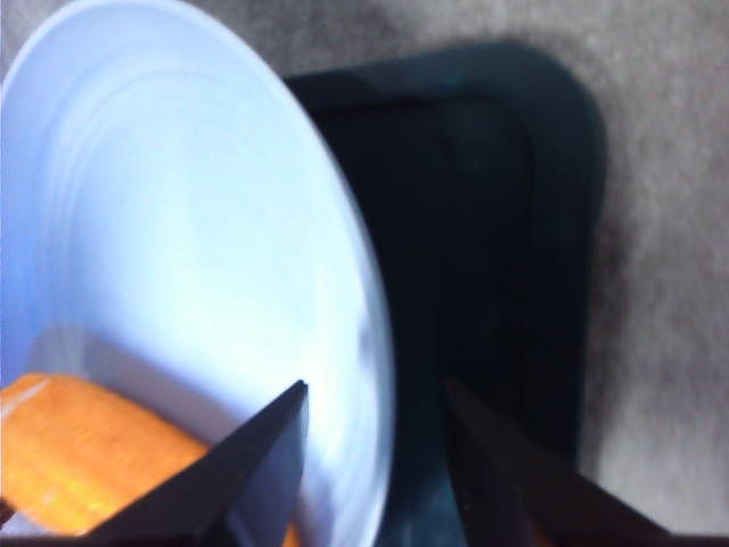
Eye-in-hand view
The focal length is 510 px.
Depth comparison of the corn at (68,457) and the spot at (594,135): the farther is the corn at (68,457).
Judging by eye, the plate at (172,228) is 17.0 cm from the camera.
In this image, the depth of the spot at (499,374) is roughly 11.8 cm.
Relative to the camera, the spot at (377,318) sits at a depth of 12.9 cm.
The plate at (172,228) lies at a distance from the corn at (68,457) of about 8.0 cm.
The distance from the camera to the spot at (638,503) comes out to 10.8 cm.
